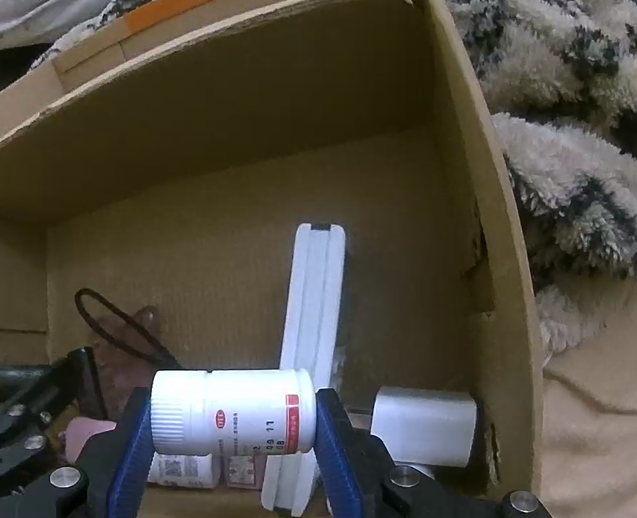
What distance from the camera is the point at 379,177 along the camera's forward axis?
21.0 centimetres

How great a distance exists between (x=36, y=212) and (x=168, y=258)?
10.6 centimetres

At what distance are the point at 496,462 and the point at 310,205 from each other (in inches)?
5.98

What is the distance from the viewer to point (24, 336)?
0.751 ft

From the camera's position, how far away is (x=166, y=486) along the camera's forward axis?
18.8 cm

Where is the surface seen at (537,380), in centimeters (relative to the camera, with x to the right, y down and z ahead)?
(5.5, 2.7, 8.7)

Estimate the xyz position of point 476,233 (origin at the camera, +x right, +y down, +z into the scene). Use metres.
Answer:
(0.058, -0.010, 0.143)

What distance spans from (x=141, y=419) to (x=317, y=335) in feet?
0.27

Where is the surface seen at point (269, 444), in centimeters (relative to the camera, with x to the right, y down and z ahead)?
(-1.2, 5.2, 10.7)

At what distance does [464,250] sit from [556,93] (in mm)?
99

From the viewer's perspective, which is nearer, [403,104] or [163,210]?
[403,104]

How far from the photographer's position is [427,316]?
0.19 metres

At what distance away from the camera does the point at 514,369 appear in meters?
0.10

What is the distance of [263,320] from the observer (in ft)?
0.70

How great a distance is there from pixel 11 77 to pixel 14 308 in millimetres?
488

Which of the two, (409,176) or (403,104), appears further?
(409,176)

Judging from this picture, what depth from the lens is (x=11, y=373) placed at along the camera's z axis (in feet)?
0.47

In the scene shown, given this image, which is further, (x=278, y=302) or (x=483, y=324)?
(x=278, y=302)

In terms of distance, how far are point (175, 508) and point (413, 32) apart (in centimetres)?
22.6

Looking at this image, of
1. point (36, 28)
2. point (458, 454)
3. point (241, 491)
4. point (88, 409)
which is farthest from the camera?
point (36, 28)

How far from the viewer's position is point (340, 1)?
115 mm

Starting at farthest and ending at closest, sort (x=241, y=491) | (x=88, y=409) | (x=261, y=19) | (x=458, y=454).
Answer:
(x=88, y=409), (x=241, y=491), (x=458, y=454), (x=261, y=19)

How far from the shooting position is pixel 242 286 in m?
0.22
